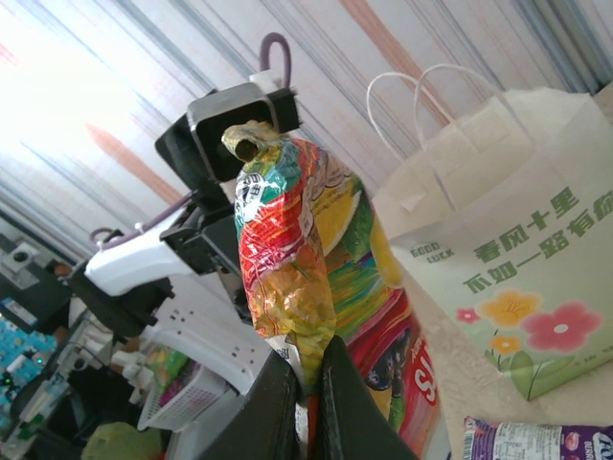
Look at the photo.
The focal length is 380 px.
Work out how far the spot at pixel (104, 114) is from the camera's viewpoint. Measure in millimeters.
736 millimeters
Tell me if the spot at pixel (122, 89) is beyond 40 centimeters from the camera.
Yes
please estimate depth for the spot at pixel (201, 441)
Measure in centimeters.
89.6 centimeters
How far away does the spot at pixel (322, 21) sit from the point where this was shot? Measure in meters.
0.691 meters
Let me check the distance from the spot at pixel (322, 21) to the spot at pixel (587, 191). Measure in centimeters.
56.5 centimeters
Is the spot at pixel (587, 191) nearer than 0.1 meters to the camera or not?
No
